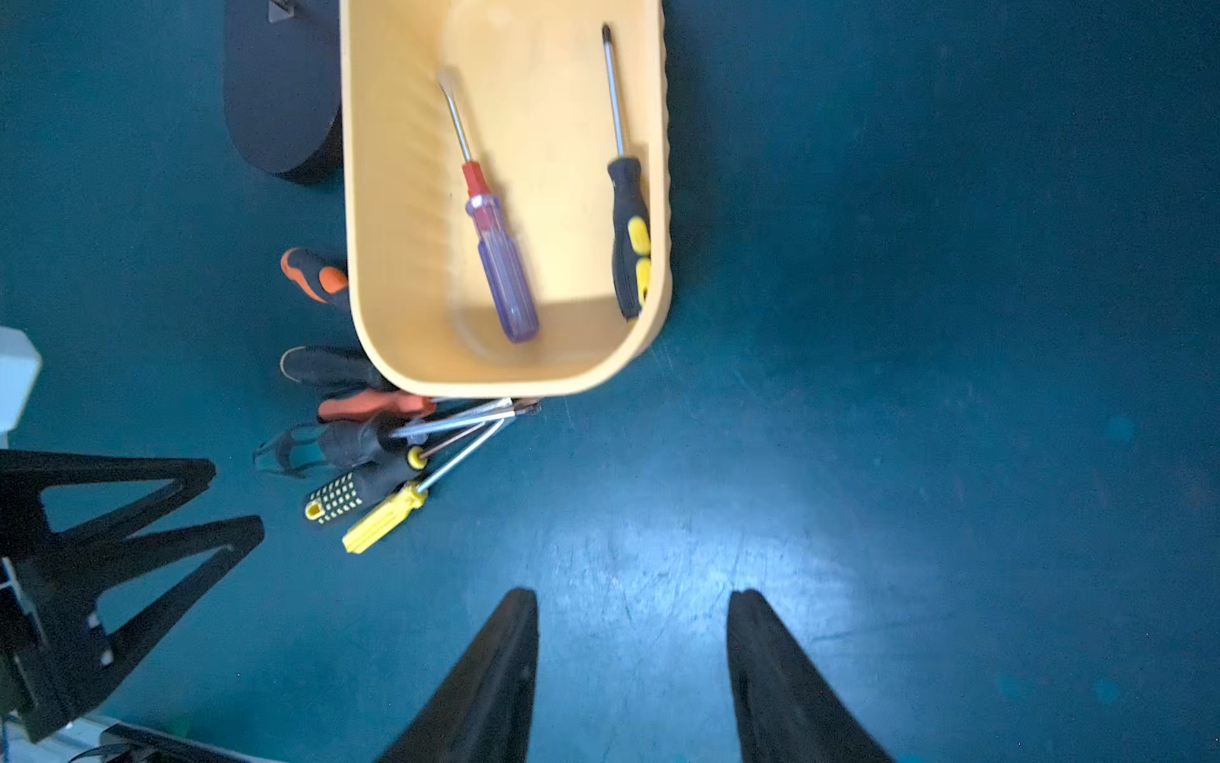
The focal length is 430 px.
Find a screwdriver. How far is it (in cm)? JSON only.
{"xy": [497, 250], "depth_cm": 25.0}
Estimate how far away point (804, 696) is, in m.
0.064
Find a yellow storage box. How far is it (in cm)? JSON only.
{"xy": [523, 49], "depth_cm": 26.3}
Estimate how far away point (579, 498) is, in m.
0.258
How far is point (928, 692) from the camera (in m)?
0.203
